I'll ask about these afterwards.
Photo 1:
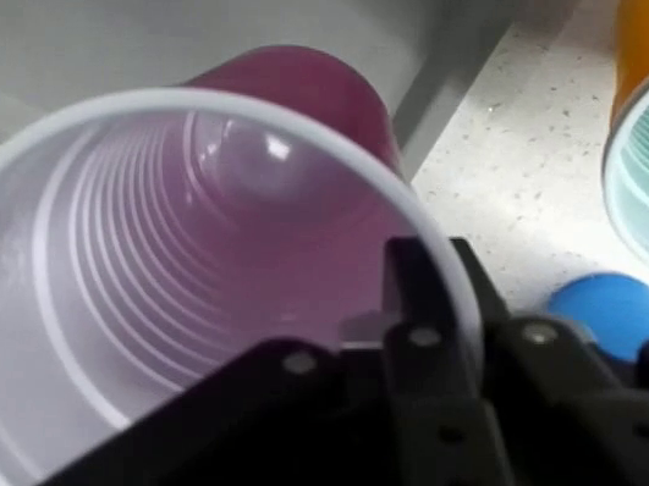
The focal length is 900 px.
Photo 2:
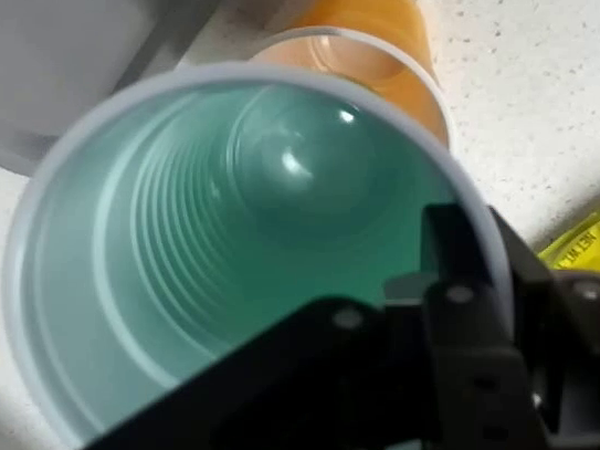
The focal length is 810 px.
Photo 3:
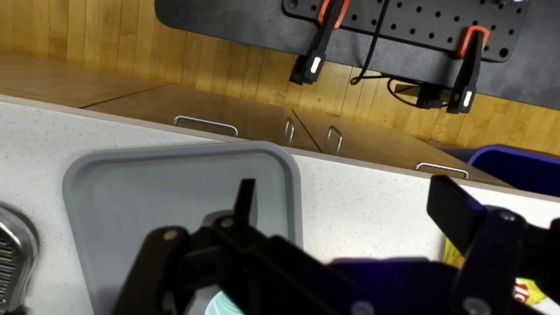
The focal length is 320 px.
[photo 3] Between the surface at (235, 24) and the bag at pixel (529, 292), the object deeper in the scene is the bag at pixel (529, 292).
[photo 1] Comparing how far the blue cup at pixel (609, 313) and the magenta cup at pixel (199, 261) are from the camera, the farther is the blue cup.
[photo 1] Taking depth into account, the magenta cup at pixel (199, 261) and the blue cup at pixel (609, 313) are 0.26 m apart.
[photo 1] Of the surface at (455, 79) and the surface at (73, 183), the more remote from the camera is the surface at (455, 79).
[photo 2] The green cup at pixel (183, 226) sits 0.21 m from the camera.
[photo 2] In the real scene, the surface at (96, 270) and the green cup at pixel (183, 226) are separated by 0.04 m, point to point.
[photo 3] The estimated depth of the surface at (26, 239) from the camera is 0.41 m.
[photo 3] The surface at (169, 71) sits 1.18 m from the camera.
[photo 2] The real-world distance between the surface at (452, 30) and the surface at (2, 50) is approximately 0.24 m.
